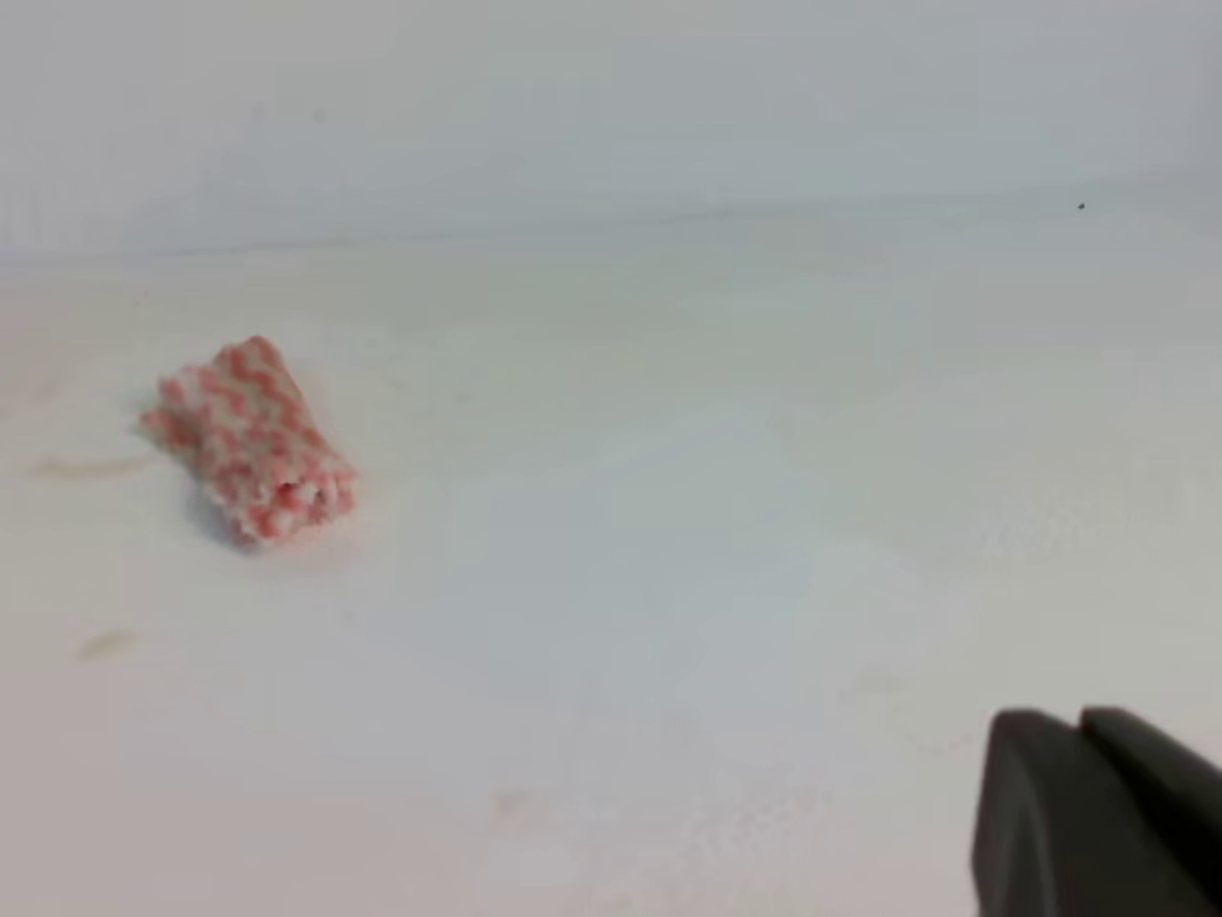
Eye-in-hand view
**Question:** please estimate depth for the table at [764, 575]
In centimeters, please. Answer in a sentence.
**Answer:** The z-distance from the camera to the table at [764, 575] is 40.5 centimeters.

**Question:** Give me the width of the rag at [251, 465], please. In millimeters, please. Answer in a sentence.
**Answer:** To fit around the rag at [251, 465], the fingers should spread 48 millimeters.

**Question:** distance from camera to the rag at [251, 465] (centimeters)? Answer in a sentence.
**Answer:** The rag at [251, 465] sits 40.9 centimeters from the camera.

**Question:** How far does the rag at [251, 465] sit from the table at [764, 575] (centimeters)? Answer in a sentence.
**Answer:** Taking depth into account, the table at [764, 575] and the rag at [251, 465] are 18.4 centimeters apart.

